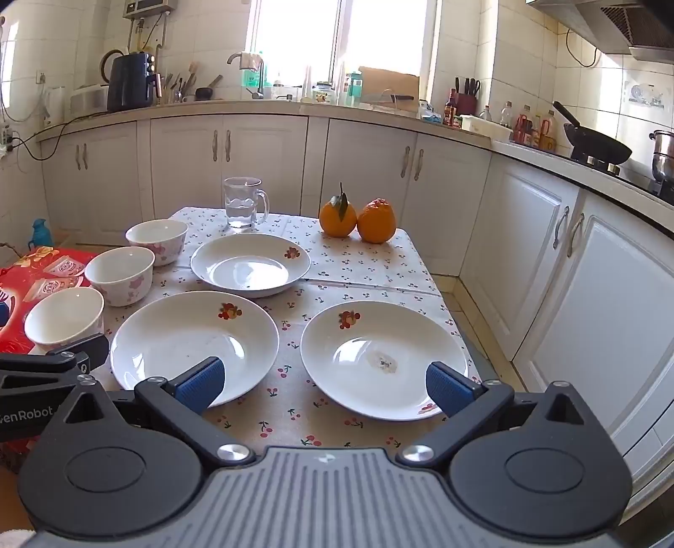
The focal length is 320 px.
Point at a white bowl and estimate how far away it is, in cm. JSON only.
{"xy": [125, 280], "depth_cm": 33.6}
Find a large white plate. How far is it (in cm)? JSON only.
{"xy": [251, 265], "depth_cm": 50.0}
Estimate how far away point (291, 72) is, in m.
1.497
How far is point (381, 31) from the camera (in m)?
1.373
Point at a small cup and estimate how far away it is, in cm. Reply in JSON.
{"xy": [71, 315], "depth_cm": 29.3}
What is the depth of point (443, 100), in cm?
148.7
